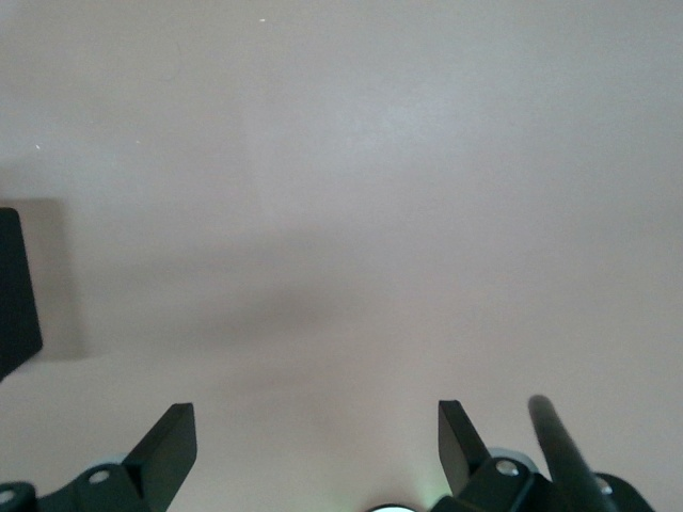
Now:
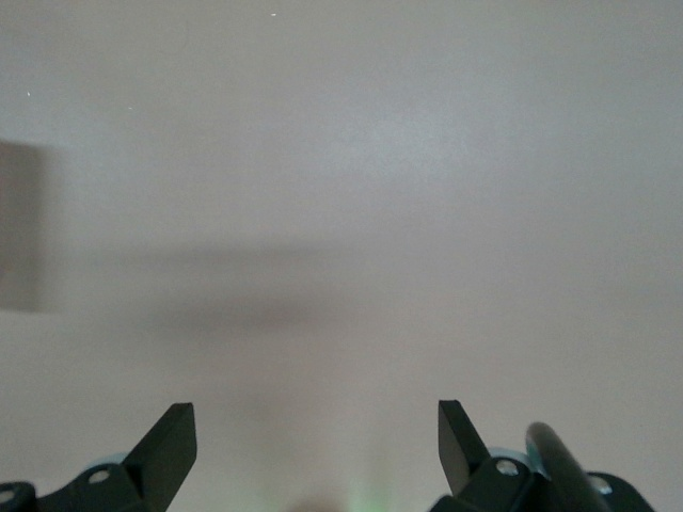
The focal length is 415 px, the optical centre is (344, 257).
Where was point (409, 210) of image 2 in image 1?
[432, 192]
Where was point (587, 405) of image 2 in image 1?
[642, 354]
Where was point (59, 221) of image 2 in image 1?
[90, 265]
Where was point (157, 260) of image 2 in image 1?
[192, 286]
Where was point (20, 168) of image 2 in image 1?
[44, 220]
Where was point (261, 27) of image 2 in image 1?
[253, 35]
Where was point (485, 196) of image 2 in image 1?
[506, 164]
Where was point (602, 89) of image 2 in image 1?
[610, 31]
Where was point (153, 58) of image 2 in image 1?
[151, 87]
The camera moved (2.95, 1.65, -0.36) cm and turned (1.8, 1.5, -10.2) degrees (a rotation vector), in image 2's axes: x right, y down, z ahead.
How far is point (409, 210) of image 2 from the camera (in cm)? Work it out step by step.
In image 1: (432, 192)
Lens distortion: small
With the camera's turn undone = (432, 192) rotated by (-1.8, -1.5, 10.2) degrees = (429, 221)
Shift in x = 429 − 409 = 20 px
Pixels from centre = 429 − 344 = 85 px
Depth = (focal length × move right − pixels from centre × move ahead) / shift = (415 × 2.95 − 85 × (-0.36)) / 20 = (1224.25 − (-30.6)) / 20 = 1254.85 / 20 = 62.7 cm
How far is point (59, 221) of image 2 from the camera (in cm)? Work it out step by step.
In image 1: (90, 265)
Lens distortion: small
With the camera's turn undone = (90, 265) rotated by (-1.8, -1.5, 10.2) degrees = (77, 231)
Shift in x = 77 − 59 = 18 px
Pixels from centre = 77 − 344 = -267 px
Depth = (focal length × move right − pixels from centre × move ahead) / shift = (415 × 2.95 − (-267) × (-0.36)) / 18 = (1224.25 − 96.12) / 18 = 1128.13 / 18 = 62.7 cm
